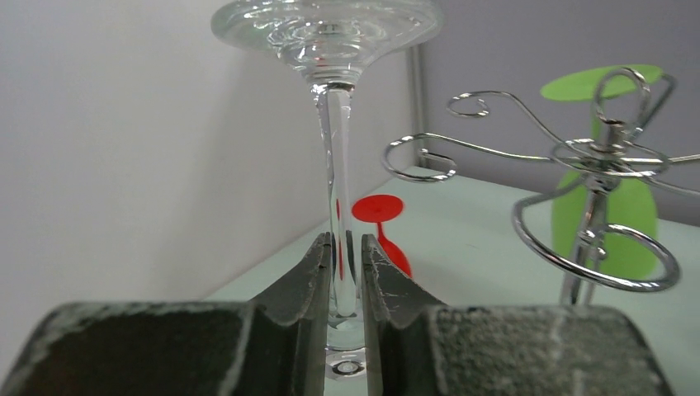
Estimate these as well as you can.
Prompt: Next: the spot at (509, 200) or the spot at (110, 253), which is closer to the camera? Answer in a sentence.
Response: Of the spot at (509, 200) and the spot at (110, 253), the shallower in depth is the spot at (110, 253).

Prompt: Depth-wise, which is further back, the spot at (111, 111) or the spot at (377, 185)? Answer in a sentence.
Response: Of the spot at (111, 111) and the spot at (377, 185), the one sitting further away is the spot at (377, 185).

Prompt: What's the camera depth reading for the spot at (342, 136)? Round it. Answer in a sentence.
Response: From the lens, the spot at (342, 136) is about 4 inches away.

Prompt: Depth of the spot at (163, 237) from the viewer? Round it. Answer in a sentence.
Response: The depth of the spot at (163, 237) is 22 inches.

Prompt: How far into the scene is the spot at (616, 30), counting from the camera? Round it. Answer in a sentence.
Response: The depth of the spot at (616, 30) is 24 inches.

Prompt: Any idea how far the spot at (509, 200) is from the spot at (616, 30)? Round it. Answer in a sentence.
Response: The segment joining the spot at (509, 200) and the spot at (616, 30) has a length of 14 inches.

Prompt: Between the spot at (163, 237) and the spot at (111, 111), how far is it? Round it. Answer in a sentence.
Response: The Euclidean distance from the spot at (111, 111) to the spot at (163, 237) measures 8 inches.

